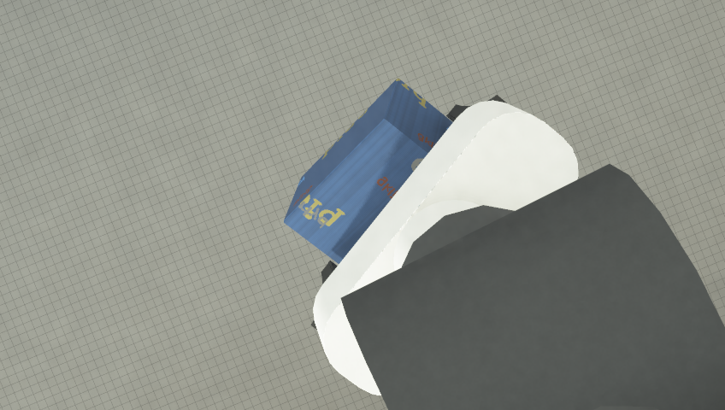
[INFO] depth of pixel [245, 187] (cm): 163
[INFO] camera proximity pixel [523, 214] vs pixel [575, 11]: pixel [523, 214]
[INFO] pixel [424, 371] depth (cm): 33
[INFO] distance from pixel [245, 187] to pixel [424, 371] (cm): 132
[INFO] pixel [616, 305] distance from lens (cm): 32
